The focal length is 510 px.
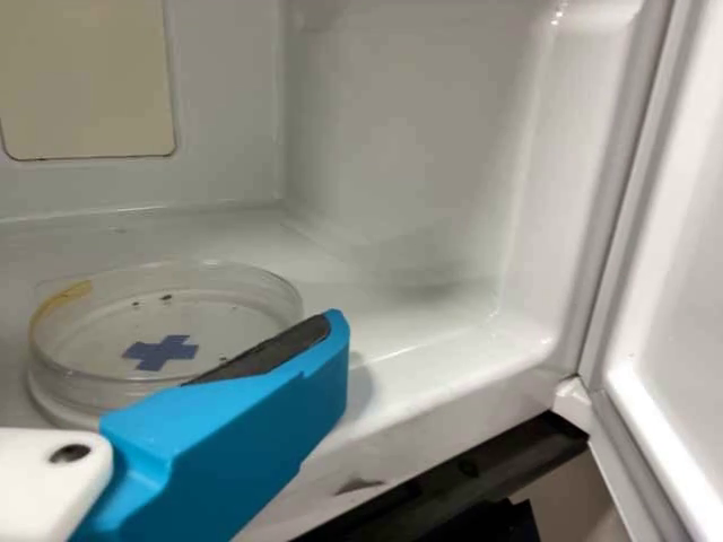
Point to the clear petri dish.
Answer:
(103, 364)

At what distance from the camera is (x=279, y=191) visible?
0.359 meters
